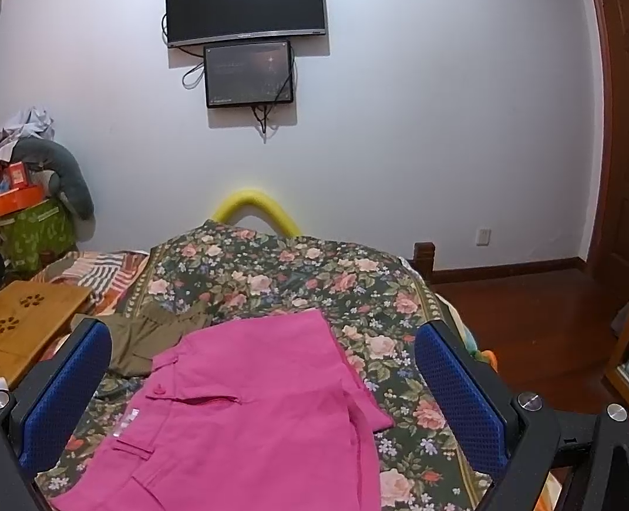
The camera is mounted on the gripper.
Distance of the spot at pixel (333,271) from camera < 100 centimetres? yes
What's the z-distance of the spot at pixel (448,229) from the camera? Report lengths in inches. roughly 73.2 inches
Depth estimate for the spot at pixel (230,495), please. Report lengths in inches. roughly 12.3 inches
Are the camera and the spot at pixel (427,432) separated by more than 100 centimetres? no
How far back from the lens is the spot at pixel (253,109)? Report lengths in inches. roughly 61.3 inches
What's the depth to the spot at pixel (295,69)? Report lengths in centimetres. roughly 149.8 centimetres
